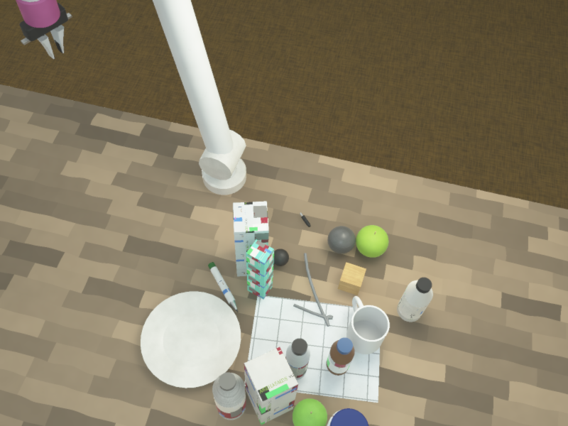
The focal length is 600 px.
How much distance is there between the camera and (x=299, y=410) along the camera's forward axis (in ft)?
3.773

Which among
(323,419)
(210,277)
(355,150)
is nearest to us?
(323,419)

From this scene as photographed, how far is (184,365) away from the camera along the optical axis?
124.0 centimetres

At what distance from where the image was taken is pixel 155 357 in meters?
1.239

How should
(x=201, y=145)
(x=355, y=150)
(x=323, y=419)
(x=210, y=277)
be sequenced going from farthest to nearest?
(x=355, y=150), (x=201, y=145), (x=210, y=277), (x=323, y=419)

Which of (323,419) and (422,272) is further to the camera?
(422,272)

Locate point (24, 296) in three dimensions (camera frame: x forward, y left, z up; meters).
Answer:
(1.308, 0.569, -0.183)

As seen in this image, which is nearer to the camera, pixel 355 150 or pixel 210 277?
pixel 210 277

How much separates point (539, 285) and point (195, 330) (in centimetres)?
78.6

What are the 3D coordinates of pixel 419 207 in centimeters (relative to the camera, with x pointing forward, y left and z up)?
(146.2, -33.3, 1.3)

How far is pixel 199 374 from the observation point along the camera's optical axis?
4.018 ft

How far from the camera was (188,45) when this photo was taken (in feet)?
3.604

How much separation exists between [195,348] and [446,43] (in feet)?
6.604

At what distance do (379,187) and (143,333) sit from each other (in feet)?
2.178

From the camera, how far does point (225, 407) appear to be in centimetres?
110.1

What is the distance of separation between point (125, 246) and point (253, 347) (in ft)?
1.254

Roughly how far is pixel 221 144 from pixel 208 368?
48.4cm

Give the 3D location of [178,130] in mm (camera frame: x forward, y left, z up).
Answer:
(1555, 275, 214)

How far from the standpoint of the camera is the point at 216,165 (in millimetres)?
1367

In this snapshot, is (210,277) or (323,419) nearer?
(323,419)

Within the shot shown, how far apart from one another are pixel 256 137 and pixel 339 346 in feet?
4.544

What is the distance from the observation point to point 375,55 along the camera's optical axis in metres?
2.652

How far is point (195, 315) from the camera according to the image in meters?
1.296
